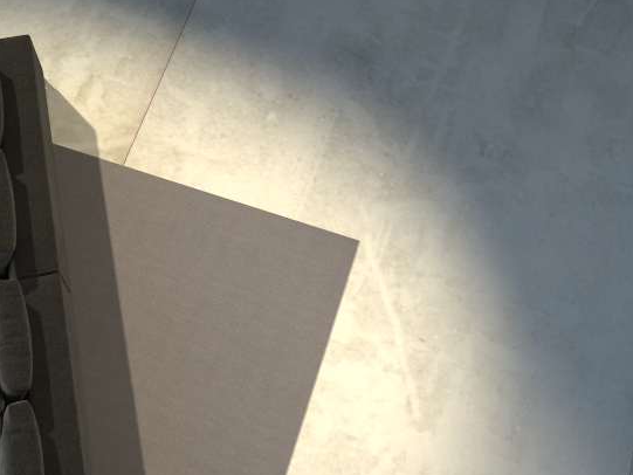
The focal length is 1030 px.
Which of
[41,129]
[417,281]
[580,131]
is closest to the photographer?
[41,129]

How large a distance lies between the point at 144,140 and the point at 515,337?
2.63 metres

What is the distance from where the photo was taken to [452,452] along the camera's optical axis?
19.8 feet

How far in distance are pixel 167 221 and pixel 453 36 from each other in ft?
7.67

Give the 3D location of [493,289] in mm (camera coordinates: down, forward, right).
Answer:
(317, 6387, 1094)

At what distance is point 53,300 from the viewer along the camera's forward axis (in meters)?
5.63

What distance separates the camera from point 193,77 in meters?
6.76

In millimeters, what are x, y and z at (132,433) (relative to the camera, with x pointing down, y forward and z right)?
(1103, 5970, -1041)

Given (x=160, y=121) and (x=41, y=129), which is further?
(x=160, y=121)

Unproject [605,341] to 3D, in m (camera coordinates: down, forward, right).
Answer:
(0.63, 6.32, 1.76)

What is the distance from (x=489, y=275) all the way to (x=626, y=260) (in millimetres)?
893

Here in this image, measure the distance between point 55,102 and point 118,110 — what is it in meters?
0.41

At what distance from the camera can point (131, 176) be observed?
21.3ft

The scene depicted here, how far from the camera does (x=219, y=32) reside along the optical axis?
22.6 feet

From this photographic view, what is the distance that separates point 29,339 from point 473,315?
2606mm

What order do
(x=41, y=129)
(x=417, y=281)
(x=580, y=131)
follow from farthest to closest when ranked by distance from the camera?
(x=580, y=131)
(x=417, y=281)
(x=41, y=129)

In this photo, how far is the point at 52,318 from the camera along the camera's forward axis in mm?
5592

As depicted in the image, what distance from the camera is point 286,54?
6.86 m

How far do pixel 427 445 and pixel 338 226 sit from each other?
142 cm

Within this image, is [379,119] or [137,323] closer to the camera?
[137,323]

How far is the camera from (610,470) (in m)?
6.06

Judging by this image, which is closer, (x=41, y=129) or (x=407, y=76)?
(x=41, y=129)

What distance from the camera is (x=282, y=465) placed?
596 centimetres
